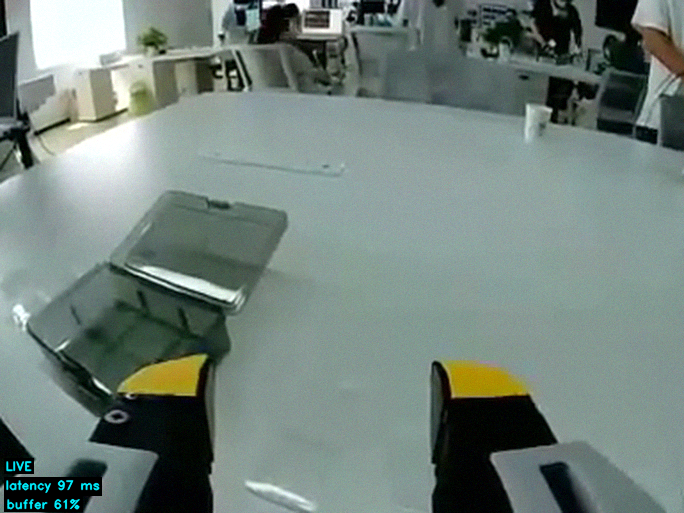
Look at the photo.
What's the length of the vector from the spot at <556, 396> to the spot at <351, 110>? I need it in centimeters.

92.3 cm

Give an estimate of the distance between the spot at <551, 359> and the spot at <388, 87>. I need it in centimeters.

104.2 cm

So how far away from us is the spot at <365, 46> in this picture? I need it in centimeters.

182.0 cm

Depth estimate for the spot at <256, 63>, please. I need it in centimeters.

202.4 cm

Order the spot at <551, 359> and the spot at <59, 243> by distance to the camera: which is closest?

the spot at <551, 359>

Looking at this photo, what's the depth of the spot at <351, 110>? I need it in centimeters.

100.2 cm

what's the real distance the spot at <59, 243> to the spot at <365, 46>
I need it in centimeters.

187.7 cm

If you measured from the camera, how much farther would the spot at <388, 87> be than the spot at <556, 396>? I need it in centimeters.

85.4 cm

